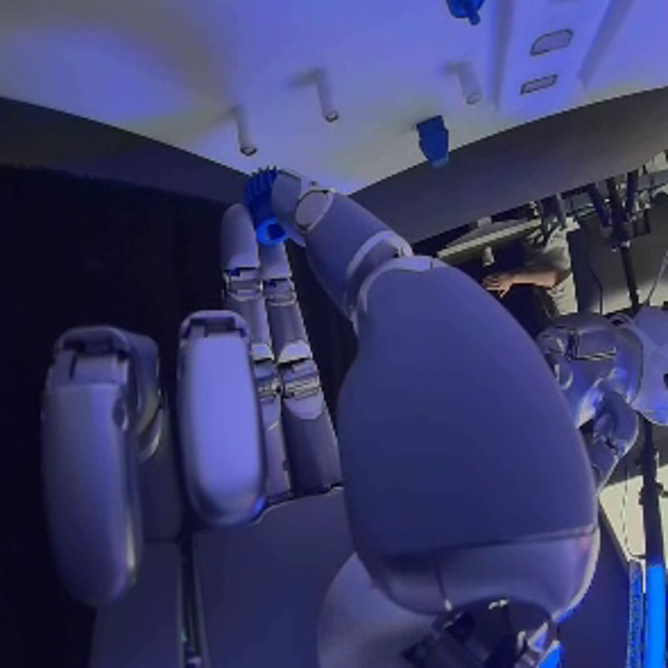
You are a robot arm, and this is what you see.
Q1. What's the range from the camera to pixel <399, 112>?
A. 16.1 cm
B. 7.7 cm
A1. A

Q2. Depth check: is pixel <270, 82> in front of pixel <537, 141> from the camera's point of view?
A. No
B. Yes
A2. B

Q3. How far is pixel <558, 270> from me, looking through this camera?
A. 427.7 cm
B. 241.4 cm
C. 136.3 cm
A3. C

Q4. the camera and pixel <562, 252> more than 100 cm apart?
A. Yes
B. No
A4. A

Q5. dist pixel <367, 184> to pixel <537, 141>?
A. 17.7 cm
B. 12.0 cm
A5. A

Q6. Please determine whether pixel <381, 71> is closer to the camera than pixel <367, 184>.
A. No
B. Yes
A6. B

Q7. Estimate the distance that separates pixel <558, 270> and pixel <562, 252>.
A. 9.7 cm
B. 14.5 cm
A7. A

